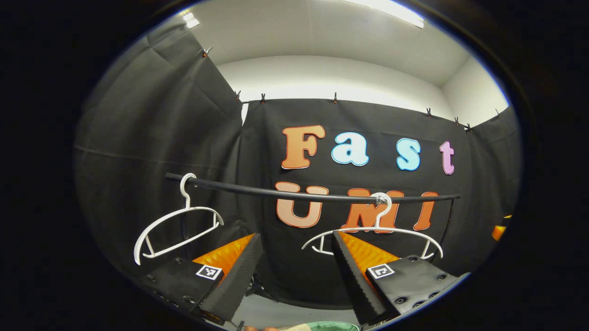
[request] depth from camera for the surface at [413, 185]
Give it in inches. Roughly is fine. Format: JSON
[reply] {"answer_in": 31}
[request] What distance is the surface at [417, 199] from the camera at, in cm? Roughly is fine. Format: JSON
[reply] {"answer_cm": 31}
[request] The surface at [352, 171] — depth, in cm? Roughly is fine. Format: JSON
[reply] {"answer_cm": 92}
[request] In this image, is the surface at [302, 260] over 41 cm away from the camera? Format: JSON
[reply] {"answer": true}
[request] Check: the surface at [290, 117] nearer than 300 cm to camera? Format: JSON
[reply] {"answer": true}
